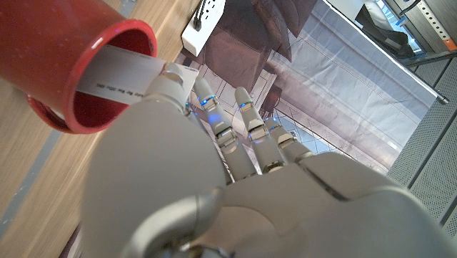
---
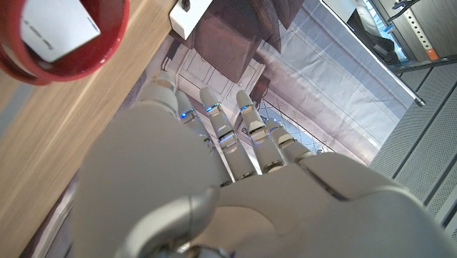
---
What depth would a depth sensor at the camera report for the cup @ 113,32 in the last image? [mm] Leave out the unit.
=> 152
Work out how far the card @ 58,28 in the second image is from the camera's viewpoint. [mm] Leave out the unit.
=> 125
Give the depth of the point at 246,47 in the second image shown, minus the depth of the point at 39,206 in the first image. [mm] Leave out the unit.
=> 237
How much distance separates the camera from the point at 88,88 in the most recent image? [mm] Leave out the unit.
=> 280
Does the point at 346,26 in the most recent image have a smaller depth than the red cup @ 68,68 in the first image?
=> No
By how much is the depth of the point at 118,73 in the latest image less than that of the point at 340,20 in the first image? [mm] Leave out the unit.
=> 163
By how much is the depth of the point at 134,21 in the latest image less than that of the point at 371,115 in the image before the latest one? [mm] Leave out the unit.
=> 270
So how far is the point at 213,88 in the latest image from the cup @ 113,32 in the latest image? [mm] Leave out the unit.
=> 341
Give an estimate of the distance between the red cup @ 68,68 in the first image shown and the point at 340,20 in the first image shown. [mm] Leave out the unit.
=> 677
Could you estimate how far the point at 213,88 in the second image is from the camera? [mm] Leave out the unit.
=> 484
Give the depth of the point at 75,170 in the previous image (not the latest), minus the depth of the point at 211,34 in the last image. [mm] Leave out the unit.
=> -184
